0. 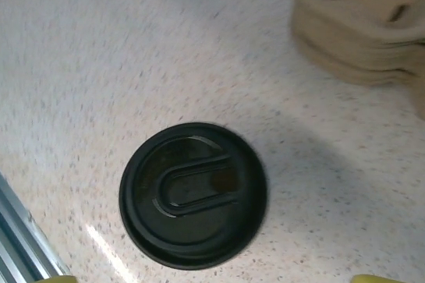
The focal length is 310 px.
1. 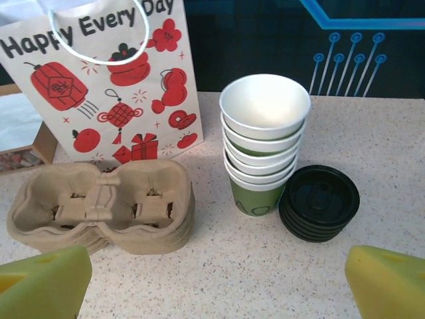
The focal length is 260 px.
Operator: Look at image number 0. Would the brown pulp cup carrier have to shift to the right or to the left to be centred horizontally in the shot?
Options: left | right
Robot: left
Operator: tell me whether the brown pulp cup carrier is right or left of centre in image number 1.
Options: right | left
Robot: left
